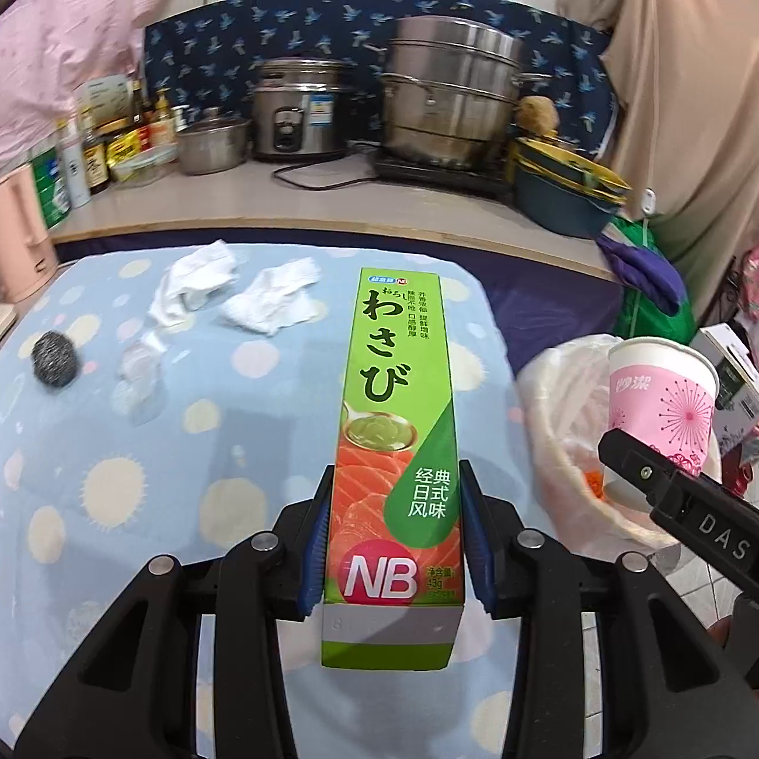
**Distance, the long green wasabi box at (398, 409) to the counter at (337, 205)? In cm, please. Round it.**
roughly 50 centimetres

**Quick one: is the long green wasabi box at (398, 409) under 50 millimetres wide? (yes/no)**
yes

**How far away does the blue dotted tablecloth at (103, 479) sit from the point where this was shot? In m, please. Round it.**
roughly 0.21 metres

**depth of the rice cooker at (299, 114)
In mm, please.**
roughly 582 millimetres

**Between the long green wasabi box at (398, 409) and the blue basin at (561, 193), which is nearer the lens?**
the long green wasabi box

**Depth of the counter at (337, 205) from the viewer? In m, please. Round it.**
roughly 0.52 metres

